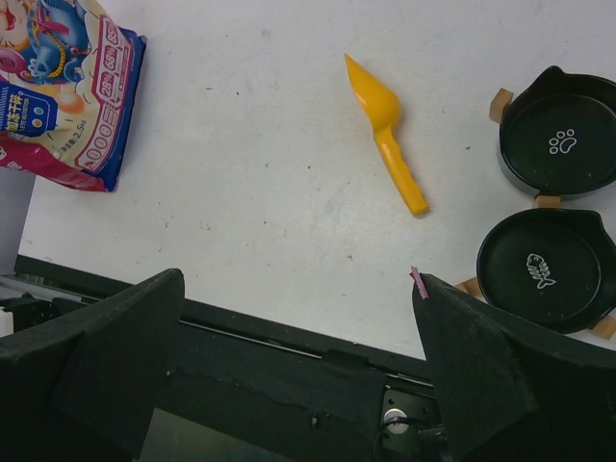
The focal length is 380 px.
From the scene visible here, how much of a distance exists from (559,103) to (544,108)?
0.01m

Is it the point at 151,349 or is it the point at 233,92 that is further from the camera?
the point at 233,92

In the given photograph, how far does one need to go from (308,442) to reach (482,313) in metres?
0.47

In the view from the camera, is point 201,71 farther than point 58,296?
No

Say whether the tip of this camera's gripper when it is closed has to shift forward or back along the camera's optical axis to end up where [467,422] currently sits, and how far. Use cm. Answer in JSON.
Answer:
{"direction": "back", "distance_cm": 5.0}

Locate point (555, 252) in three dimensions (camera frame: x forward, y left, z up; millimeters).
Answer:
(395, -262, -24)

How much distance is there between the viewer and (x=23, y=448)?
0.07 m

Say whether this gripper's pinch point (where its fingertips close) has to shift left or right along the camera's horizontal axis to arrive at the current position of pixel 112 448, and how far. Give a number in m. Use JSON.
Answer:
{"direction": "left", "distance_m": 0.045}

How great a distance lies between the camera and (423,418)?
0.43 m

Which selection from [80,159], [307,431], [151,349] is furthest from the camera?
[80,159]

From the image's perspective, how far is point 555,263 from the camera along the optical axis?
0.39 metres

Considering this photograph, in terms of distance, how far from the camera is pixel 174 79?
66.1 cm

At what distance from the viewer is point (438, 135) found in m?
0.48

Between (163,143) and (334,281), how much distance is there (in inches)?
15.19

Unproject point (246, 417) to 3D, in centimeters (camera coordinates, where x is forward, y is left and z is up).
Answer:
(52.5, 8.3, -26.1)

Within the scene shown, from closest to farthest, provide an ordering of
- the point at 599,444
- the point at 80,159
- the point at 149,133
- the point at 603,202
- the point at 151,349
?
1. the point at 599,444
2. the point at 151,349
3. the point at 603,202
4. the point at 80,159
5. the point at 149,133

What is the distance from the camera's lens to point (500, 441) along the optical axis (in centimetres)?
8.3

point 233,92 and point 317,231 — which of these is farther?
point 233,92

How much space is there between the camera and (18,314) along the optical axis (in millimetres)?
519

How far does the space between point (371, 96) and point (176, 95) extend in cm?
36.8

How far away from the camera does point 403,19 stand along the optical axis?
20.40 inches

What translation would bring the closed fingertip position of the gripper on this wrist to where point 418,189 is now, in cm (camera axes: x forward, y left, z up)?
(30.9, -13.8, 6.8)

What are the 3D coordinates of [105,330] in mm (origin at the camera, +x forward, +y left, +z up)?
(89, 47, -24)

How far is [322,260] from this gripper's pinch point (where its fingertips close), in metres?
0.37

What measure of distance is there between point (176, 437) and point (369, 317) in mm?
350

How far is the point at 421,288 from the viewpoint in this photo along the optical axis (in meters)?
0.14

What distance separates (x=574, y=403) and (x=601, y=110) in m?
0.45
